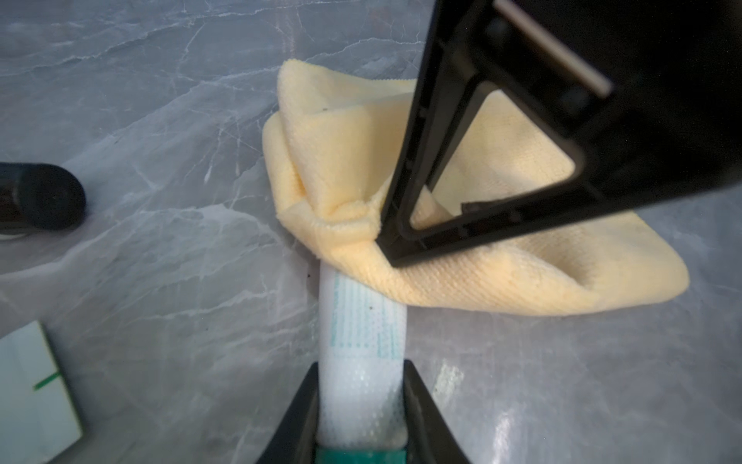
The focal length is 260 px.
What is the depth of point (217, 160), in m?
0.15
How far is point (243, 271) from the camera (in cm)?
12.0
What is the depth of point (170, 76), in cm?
18.2
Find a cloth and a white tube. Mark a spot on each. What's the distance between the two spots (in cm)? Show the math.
Cloth: pixel (508, 279), depth ~ 8.3 cm
White tube: pixel (361, 319), depth ~ 9.2 cm
Gap in the image plane ~ 5.0 cm
Depth gap = 9.2 - 8.3 = 0.9 cm
Total distance = sqrt(gap in the image plane**2 + depth gap**2) = sqrt(5.0**2 + 0.9**2) = 5.1 cm
